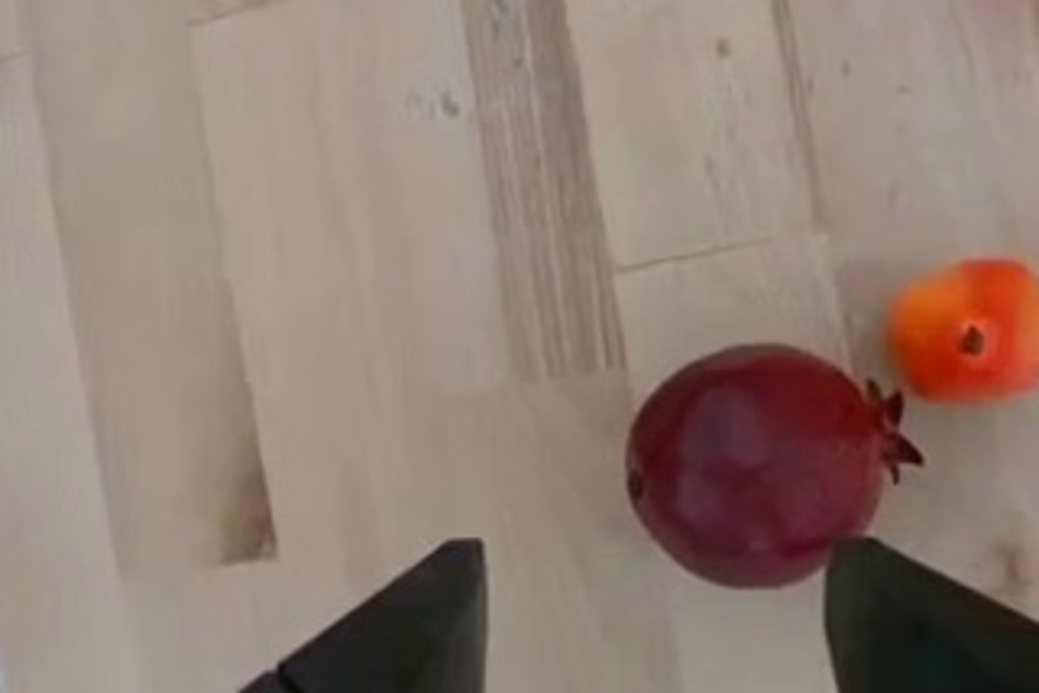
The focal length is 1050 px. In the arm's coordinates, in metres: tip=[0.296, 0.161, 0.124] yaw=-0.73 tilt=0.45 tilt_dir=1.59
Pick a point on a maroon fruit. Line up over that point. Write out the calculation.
Maroon fruit: pixel (759, 464)
Where the gripper would land: (752, 490)
Gap right in the image ≈ 0.001 m
Gap up in the image ≈ 0.005 m
Image right, in the arm's axes = (cos(yaw), sin(yaw)) = (cos(-0.73), sin(-0.73)) = (0.745, -0.667)
Image up, in the arm's axes = (-sin(yaw), cos(yaw)) = (0.667, 0.745)
Move = gap right × image right + gap up × image up = 0.001 × (0.745, -0.667) + 0.005 × (0.667, 0.745) = (0.004, 0.003) m
Target = tip + move = (0.296, 0.161) + (0.004, 0.003) = (0.300, 0.164) m
Distance to move = √(0.004² + 0.003²) = 0.005 m
Already lined up (within 0.02 m)? 0.005 < 0.02, so yes
